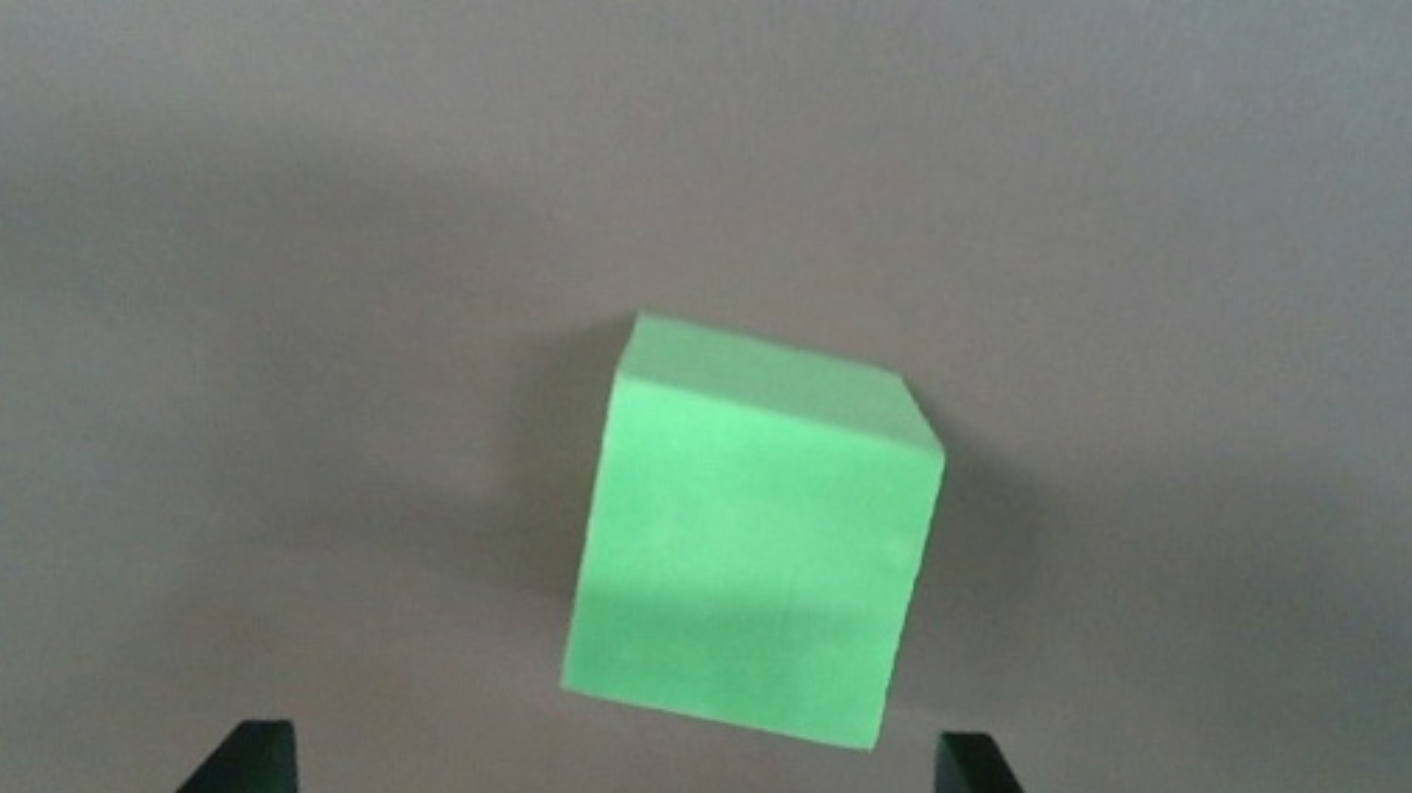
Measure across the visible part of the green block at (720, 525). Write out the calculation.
Physical size ≈ 5.5 cm
Endpoints: (596, 500), (917, 565)
Size in pixels = √((917 - 596)² + (565 - 500)²) = 328 px
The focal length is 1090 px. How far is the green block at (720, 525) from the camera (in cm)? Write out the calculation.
Distance = focal length · physical size / size in pixels = 1090 · 5.5 / 328 = 18.3 cm
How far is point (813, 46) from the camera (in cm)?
22.3
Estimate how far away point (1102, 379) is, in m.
0.239
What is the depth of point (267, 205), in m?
0.236
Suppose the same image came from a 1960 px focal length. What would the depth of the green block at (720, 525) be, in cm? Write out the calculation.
Distance = focal length · physical size / size in pixels = 1960 · 5.5 / 328 = 32.9 cm
